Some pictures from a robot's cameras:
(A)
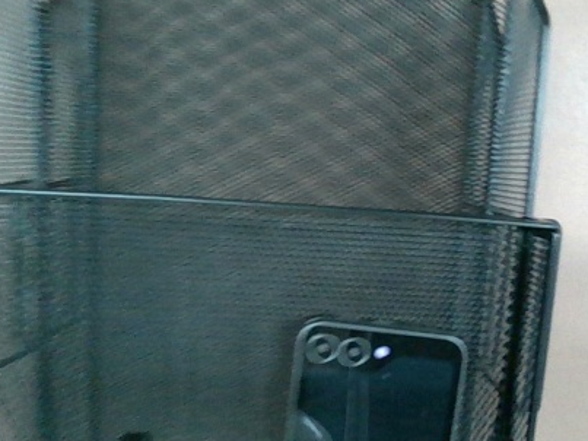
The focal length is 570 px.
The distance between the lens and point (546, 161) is 359 mm.
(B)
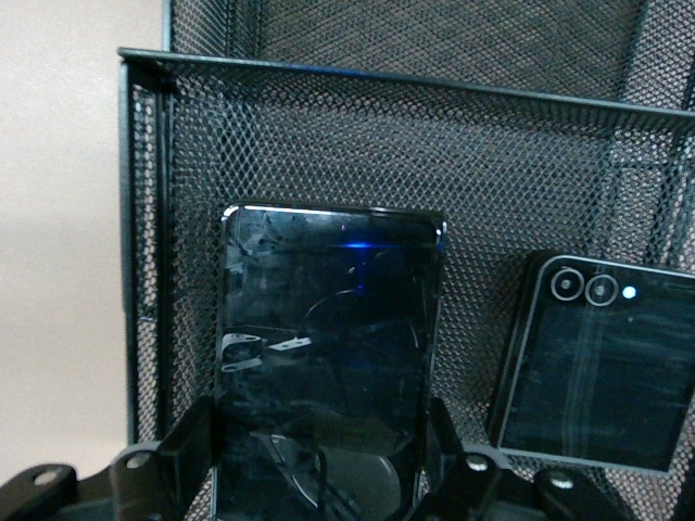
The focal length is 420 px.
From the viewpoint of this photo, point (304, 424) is 138 mm away.
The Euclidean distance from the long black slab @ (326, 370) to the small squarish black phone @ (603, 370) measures 106 mm.
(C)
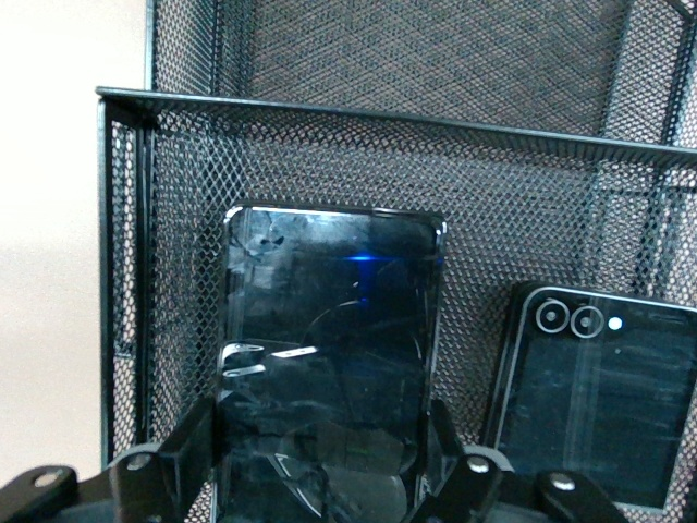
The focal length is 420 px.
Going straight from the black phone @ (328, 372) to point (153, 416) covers 86 mm.
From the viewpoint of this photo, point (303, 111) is 128 mm away.
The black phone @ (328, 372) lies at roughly 133 mm from the camera.
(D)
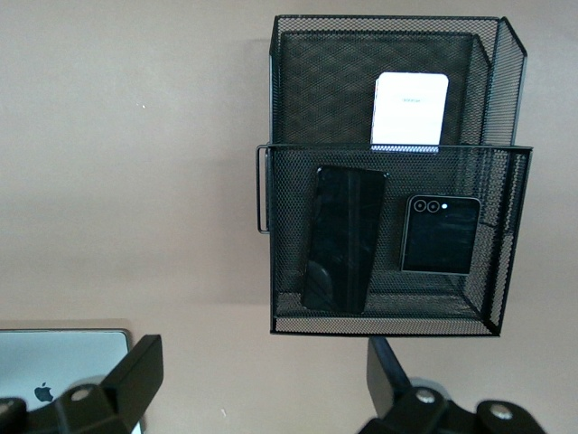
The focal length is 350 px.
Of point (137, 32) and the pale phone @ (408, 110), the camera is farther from point (137, 32).
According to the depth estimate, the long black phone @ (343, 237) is 362 mm from the camera.
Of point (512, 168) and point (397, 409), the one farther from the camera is point (512, 168).
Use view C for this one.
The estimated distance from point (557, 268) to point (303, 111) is 215 mm.
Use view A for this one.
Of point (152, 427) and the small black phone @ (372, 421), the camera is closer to the small black phone @ (372, 421).
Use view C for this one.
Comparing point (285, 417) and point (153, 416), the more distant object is point (153, 416).
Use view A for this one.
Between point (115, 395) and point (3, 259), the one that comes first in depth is point (3, 259).
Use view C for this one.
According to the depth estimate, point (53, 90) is 267 mm from the camera.
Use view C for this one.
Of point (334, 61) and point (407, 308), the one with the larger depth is point (334, 61).
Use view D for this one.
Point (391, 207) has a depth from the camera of 366 mm.
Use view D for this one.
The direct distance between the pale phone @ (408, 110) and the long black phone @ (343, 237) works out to 156 mm.
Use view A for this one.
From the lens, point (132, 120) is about 369 mm away.
